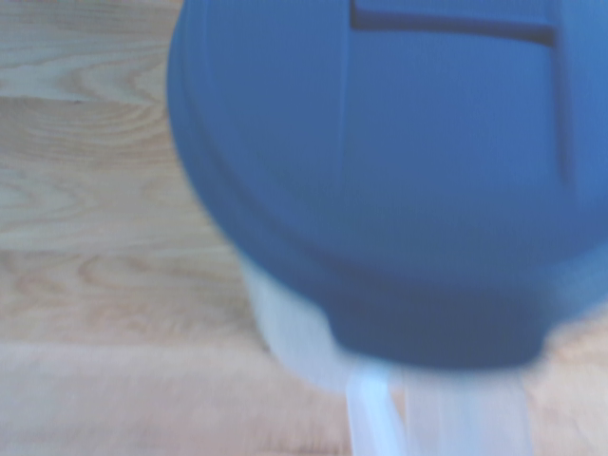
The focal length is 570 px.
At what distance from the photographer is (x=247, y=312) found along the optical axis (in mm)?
316

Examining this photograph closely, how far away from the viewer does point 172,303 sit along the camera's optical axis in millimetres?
317

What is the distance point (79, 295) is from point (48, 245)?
0.118ft

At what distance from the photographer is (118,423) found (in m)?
0.29

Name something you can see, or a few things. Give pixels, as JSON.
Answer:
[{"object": "blue lid", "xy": [400, 161]}]

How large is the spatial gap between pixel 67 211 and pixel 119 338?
0.272 feet

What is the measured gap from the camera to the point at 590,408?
0.30 meters

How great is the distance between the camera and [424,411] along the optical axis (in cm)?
29.8

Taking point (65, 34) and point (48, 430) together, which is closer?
point (48, 430)

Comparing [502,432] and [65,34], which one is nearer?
[502,432]

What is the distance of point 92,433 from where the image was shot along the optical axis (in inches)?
11.39

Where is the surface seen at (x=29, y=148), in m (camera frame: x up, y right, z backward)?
(0.045, -0.166, -0.350)

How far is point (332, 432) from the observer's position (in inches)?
11.58

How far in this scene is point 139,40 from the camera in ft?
1.26

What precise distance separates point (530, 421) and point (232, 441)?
153mm

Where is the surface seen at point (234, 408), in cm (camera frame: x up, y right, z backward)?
(-9.5, -3.6, -29.6)

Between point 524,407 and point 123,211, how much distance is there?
0.24 meters
